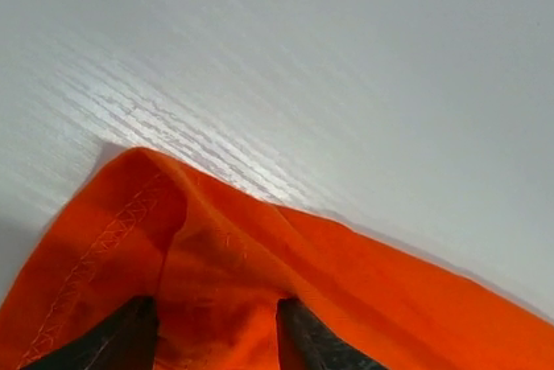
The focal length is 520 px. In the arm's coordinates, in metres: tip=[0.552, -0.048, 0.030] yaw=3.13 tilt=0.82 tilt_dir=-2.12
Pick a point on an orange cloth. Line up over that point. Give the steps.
Orange cloth: at (156, 229)
Where the gripper would land: (207, 302)
Error right in the image ≈ -0.015 m
Error up in the image ≈ 0.023 m
Image right, in the arm's axes = (cos(yaw), sin(yaw)) = (cos(3.13), sin(3.13)) = (-1.000, 0.012)
Image up, in the arm's axes = (-sin(yaw), cos(yaw)) = (-0.012, -1.000)
Move = error right × image right + error up × image up = -0.015 × (-1.000, 0.012) + 0.023 × (-0.012, -1.000) = (0.015, -0.023) m
Target = tip + move = (0.552, -0.048) + (0.015, -0.023) = (0.567, -0.071) m
Length of the move = √(0.015² + (-0.023)²) = 0.027 m
Lined up before moving (within 0.02 m)? 0.027 ≥ 0.02, so no
